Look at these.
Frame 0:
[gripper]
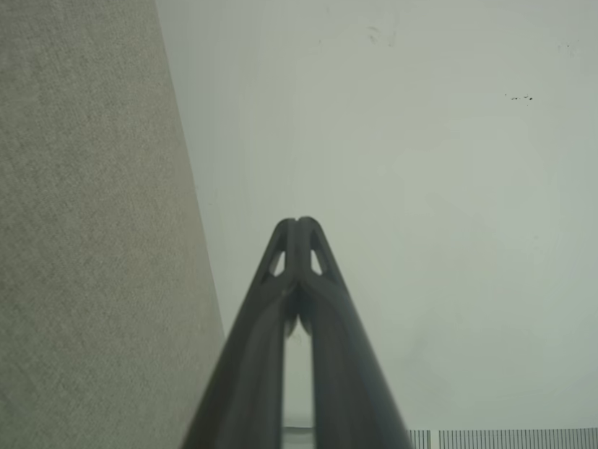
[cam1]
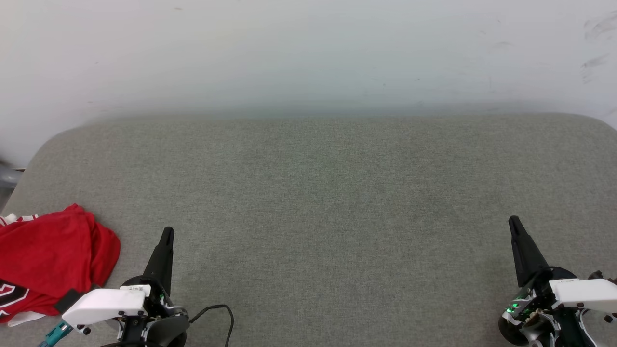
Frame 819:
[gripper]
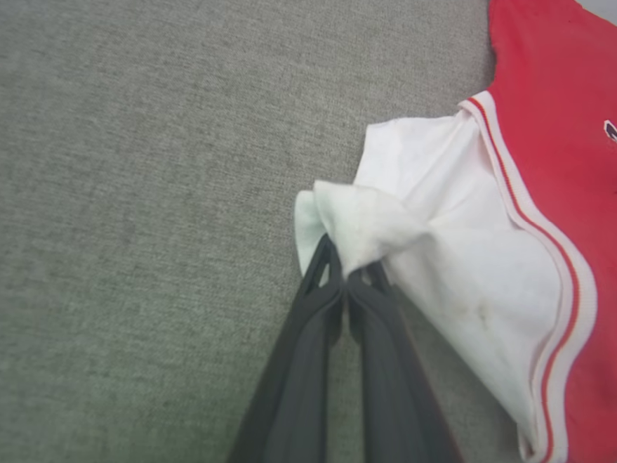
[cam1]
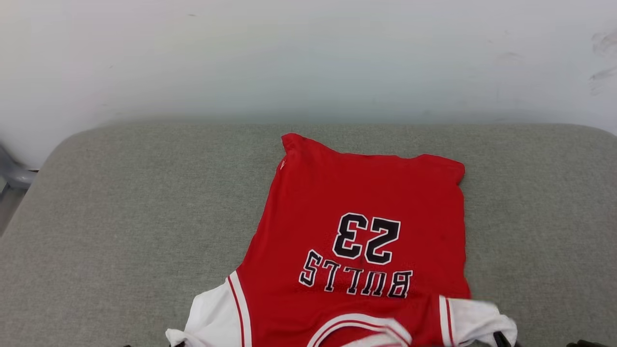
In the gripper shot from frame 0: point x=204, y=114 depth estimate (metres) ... 0.58
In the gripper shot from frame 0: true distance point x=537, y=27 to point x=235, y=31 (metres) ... 0.45
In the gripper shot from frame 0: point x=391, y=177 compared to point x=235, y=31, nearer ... point x=235, y=31
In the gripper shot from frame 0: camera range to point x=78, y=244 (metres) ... 0.21
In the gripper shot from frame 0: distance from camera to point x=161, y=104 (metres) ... 0.32
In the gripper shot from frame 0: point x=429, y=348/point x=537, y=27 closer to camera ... point x=537, y=27
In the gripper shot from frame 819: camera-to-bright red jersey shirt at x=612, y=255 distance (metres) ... 0.14
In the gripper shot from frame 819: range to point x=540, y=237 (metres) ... 0.13
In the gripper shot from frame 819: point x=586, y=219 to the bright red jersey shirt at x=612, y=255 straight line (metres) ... 0.02
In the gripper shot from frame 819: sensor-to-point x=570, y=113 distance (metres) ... 0.18
